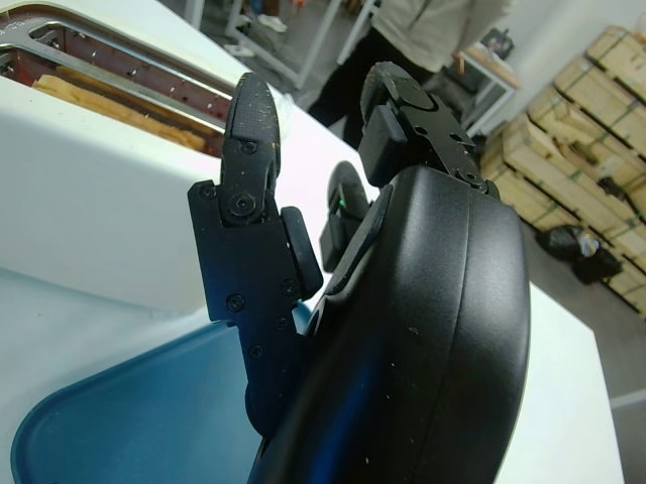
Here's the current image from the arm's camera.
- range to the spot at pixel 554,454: 14.8 inches
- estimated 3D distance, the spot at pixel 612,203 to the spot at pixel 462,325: 159.9 inches
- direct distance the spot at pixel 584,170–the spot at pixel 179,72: 153.5 inches
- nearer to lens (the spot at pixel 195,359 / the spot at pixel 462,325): the spot at pixel 462,325
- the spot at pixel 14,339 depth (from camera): 7.9 inches
